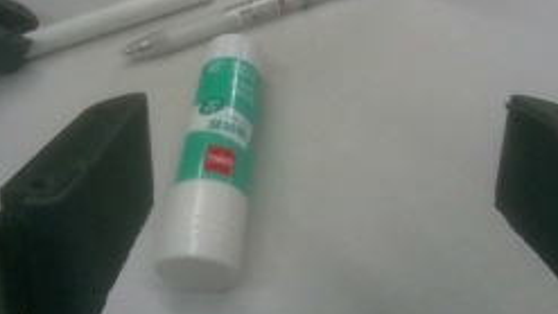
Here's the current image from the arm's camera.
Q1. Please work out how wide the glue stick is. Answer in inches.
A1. 0.9 inches

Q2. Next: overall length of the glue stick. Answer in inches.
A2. 3.8 inches

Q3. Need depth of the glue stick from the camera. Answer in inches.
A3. 5.6 inches

